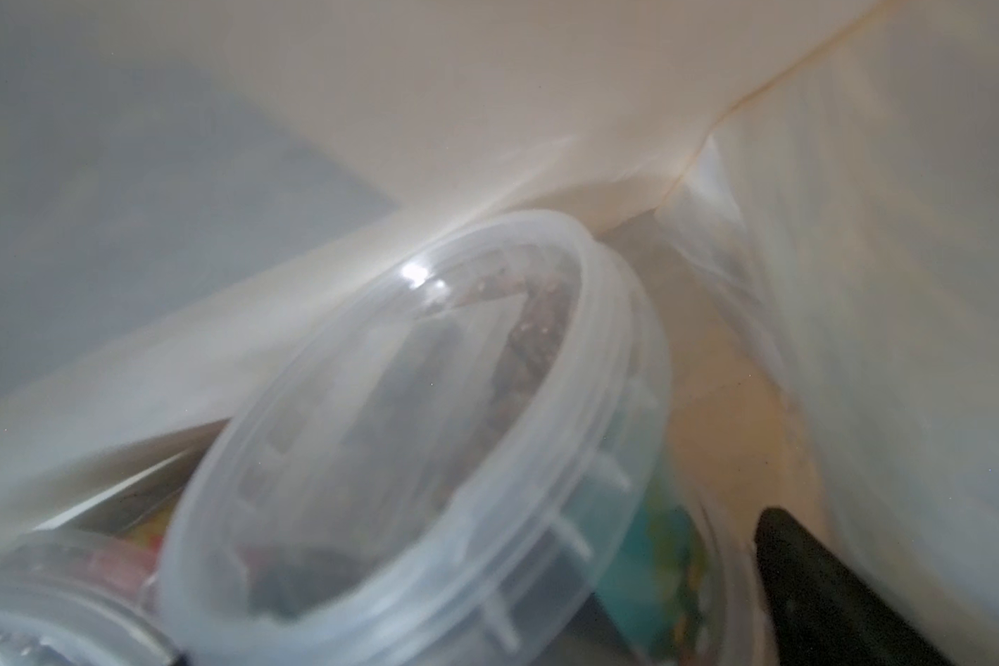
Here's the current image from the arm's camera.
To grasp the pull-tab lid at (325, 607), the jaws have to slide left.
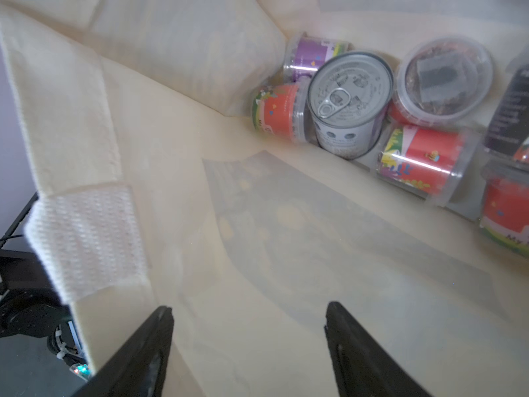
To grasp the grey-lidded seed jar at (350, 93), the jaws have to slide right.
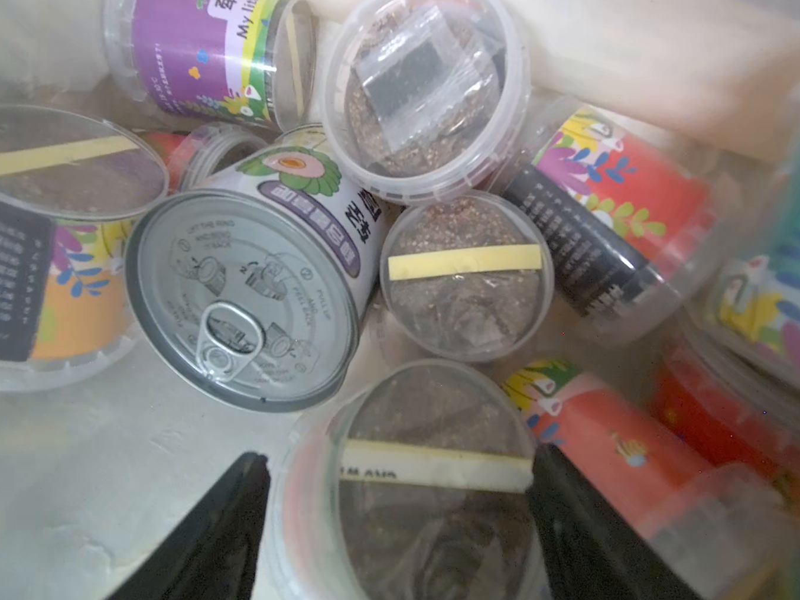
To grasp the can at (254, 256), the jaws have to slide left.
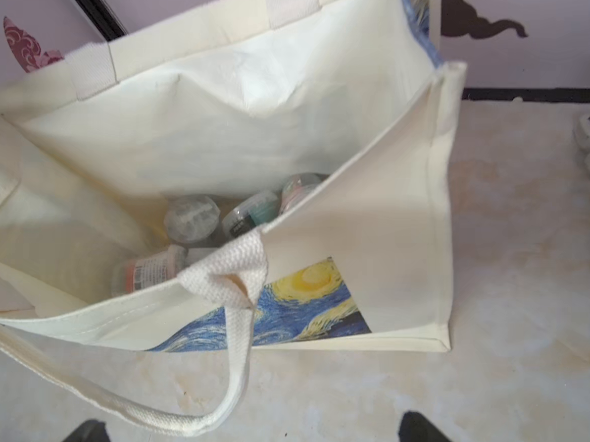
To grasp the bag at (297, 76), the jaws have to slide right.
